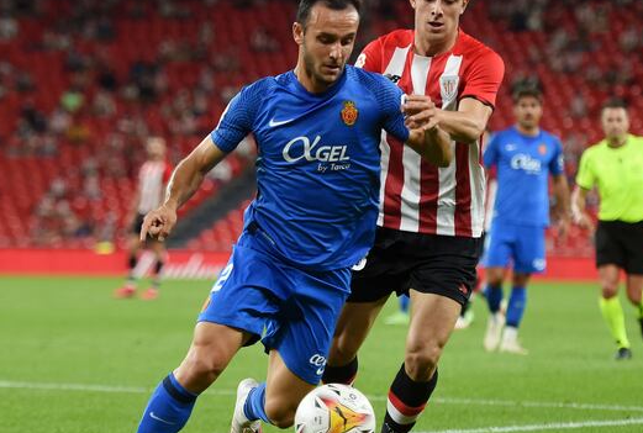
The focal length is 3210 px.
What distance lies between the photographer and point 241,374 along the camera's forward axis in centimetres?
2737

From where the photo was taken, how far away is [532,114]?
100ft

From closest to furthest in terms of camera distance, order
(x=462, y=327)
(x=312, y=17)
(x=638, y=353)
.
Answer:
1. (x=312, y=17)
2. (x=638, y=353)
3. (x=462, y=327)

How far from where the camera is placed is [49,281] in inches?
2434

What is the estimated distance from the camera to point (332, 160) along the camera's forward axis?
14.1 m

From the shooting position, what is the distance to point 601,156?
3033 centimetres

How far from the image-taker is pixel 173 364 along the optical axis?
28.8 meters

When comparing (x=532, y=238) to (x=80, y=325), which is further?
(x=80, y=325)

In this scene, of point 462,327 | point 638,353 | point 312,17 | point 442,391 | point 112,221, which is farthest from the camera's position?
point 112,221

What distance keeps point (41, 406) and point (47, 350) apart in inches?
376

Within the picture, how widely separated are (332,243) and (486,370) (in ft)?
43.6

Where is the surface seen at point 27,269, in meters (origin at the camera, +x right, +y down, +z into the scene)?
(-6.24, 1.13, 68.26)

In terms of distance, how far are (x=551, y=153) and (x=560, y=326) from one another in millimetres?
8157

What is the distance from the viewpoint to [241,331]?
13789mm

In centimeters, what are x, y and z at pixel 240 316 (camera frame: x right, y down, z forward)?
(-35, 43, 1377)

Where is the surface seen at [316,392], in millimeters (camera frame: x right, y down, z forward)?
(-21, 761, 13837)

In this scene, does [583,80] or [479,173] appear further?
[583,80]

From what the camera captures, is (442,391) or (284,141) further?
(442,391)

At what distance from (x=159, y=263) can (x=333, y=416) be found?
124 feet

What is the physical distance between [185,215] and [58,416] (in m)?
56.7

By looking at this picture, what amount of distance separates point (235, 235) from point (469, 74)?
194ft

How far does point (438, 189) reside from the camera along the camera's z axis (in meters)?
15.4

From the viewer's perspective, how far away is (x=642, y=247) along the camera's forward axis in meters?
29.8
